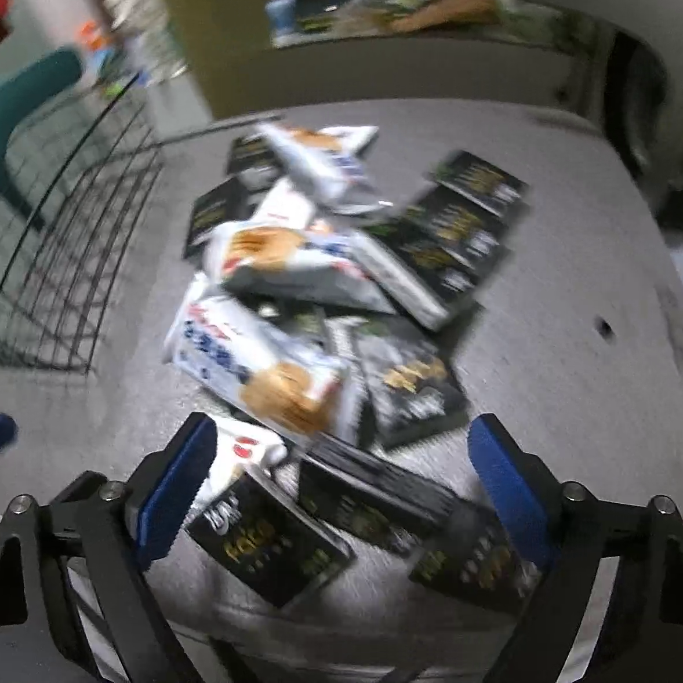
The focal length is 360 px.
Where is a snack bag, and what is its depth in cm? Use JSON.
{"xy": [247, 257], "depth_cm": 19.4}
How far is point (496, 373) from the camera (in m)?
0.183
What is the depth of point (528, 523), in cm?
6.6
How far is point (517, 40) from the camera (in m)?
0.554
